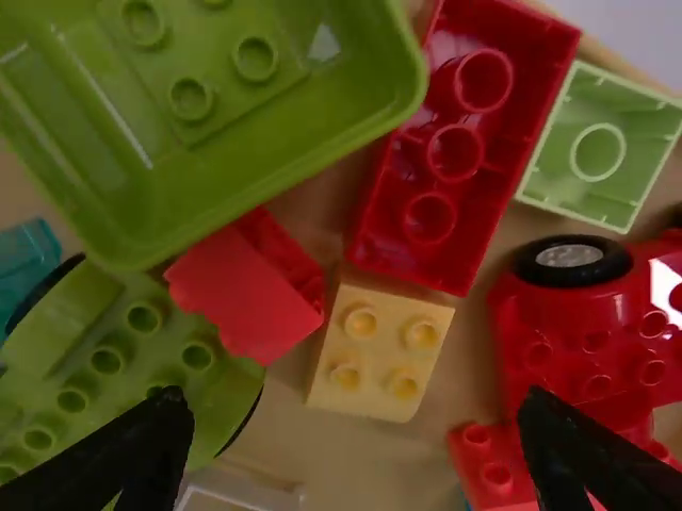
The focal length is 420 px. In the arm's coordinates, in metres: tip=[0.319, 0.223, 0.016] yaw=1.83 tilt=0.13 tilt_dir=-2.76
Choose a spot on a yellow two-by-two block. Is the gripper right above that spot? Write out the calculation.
Yellow two-by-two block: pixel (379, 353)
Spot straight below the gripper: (353, 355)
Error right in the image ≈ 0.008 m
Error up in the image ≈ 0.000 m
Image right, in the arm's axes = (cos(yaw), sin(yaw)) = (cos(1.83), sin(1.83)) = (-0.256, 0.967)
Image up, in the arm's axes = (-sin(yaw), cos(yaw)) = (-0.967, -0.256)
Move = error right × image right + error up × image up = 0.008 × (-0.256, 0.967) + 0.000 × (-0.967, -0.256) = (-0.002, 0.008) m
Target = tip + move = (0.319, 0.223) + (-0.002, 0.008) = (0.317, 0.231) m
Length of the move = √((-0.002)² + 0.008²) = 0.008 m
Lined up (within 0.02 m)? 0.008 < 0.02, so yes
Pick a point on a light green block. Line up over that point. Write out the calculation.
Light green block: pixel (597, 149)
Spot straight below the gripper: (353, 355)
Error right in the image ≈ 0.059 m
Error up in the image ≈ 0.056 m
Image right, in the arm's axes = (cos(yaw), sin(yaw)) = (cos(1.83), sin(1.83)) = (-0.256, 0.967)
Image up, in the arm's axes = (-sin(yaw), cos(yaw)) = (-0.967, -0.256)
Move = error right × image right + error up × image up = 0.059 × (-0.256, 0.967) + 0.056 × (-0.967, -0.256) = (-0.069, 0.043) m
Target = tip + move = (0.319, 0.223) + (-0.069, 0.043) = (0.250, 0.266) m
Length of the move = √((-0.069)² + 0.043²) = 0.081 m
Lined up to begin with (within 0.02 m)? 0.081 ≥ 0.02, so no
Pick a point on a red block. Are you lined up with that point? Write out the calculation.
Red block: pixel (448, 161)
Spot straight below the gripper: (353, 355)
Error right in the image ≈ 0.023 m
Error up in the image ≈ 0.053 m
Image right, in the arm's axes = (cos(yaw), sin(yaw)) = (cos(1.83), sin(1.83)) = (-0.256, 0.967)
Image up, in the arm's axes = (-sin(yaw), cos(yaw)) = (-0.967, -0.256)
Move = error right × image right + error up × image up = 0.023 × (-0.256, 0.967) + 0.053 × (-0.967, -0.256) = (-0.057, 0.009) m
Target = tip + move = (0.319, 0.223) + (-0.057, 0.009) = (0.262, 0.232) m
Length of the move = √((-0.057)² + 0.009²) = 0.058 m
Lined up (within 0.02 m)? 0.058 ≥ 0.02, so no
